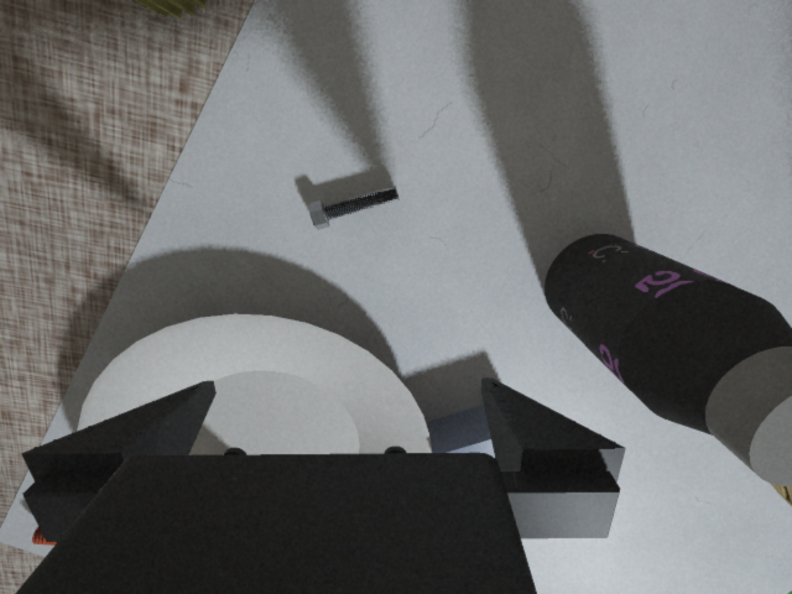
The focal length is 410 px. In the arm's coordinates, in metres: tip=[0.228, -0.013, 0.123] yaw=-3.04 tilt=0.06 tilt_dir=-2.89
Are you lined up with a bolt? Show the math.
Bolt: pixel (348, 207)
Where the gripper would land: (351, 344)
Error right in the picture ≈ 0.001 m
Error up in the picture ≈ 0.054 m
Picture right, in the arm's axes = (cos(yaw), sin(yaw)) = (cos(-3.04), sin(-3.04)) = (-0.995, -0.101)
Picture up, in the arm's axes = (-sin(yaw), cos(yaw)) = (0.101, -0.995)
Move = error right × picture right + error up × picture up = 0.001 × (-0.995, -0.101) + 0.054 × (0.101, -0.995) = (0.004, -0.054) m
Goal = tip + move = (0.228, -0.013) + (0.004, -0.054) = (0.232, -0.067) m
Length of the move = √(0.004² + (-0.054)²) = 0.054 m
Lined up (within 0.02 m)? 0.054 ≥ 0.02, so no
